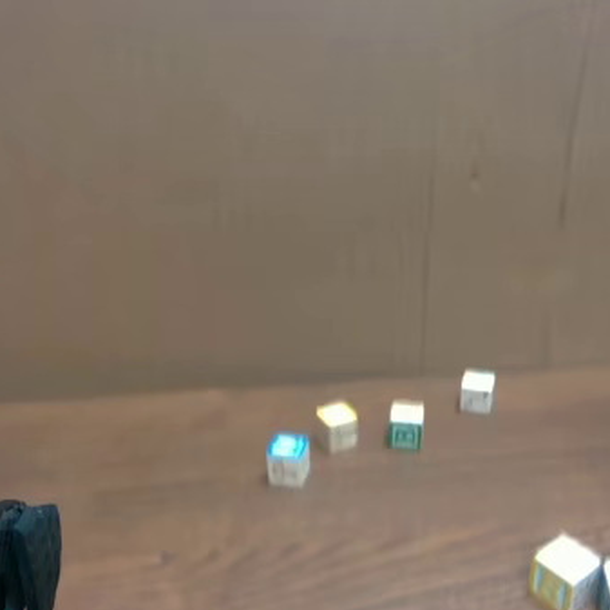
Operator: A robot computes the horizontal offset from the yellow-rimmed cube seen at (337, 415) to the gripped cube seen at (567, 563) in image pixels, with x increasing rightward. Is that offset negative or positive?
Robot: positive
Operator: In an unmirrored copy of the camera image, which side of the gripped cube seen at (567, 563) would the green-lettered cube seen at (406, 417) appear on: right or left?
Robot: left
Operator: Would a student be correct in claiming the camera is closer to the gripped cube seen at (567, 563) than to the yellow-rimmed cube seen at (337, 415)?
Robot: yes
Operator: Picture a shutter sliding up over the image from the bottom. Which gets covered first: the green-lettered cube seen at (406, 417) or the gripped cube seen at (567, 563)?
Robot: the gripped cube
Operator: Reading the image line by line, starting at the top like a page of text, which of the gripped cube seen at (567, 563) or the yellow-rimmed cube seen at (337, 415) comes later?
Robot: the gripped cube
